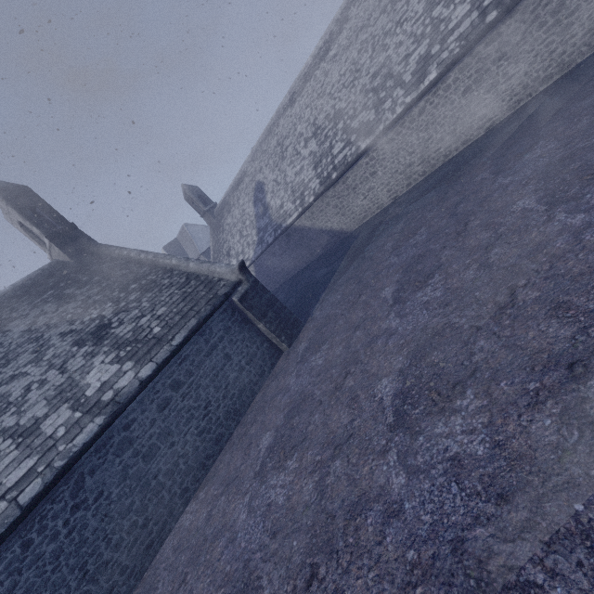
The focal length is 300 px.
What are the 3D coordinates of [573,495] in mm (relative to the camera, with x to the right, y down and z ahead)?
(2210, 1586, 2377)

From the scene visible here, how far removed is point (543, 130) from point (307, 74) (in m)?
15.7

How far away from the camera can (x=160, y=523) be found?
6.94 metres

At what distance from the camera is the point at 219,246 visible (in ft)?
95.1

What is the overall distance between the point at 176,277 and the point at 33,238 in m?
7.99

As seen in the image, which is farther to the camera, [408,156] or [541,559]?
[408,156]

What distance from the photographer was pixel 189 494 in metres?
7.47

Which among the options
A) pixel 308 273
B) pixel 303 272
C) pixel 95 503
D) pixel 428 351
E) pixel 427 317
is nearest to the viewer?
pixel 428 351

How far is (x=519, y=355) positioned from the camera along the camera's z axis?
11.9 ft

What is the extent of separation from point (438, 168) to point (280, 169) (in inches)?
423

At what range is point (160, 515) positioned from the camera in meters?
7.00

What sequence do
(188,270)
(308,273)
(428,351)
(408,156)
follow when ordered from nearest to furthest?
(428,351)
(188,270)
(408,156)
(308,273)

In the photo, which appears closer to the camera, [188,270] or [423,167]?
[188,270]

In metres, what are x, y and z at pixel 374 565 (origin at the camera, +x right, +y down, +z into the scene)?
(0.81, 2.81, 3.10)

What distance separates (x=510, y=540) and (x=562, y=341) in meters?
2.15

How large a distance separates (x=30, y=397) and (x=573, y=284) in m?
11.5

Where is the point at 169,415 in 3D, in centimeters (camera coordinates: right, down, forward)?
(-337, 312, 784)

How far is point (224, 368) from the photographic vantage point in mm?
9117

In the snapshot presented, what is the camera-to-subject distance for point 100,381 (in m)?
7.79

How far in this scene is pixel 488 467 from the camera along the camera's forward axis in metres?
2.98

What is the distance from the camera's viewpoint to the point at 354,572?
126 inches

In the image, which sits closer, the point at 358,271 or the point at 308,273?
the point at 358,271

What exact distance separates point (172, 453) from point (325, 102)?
18.4 m
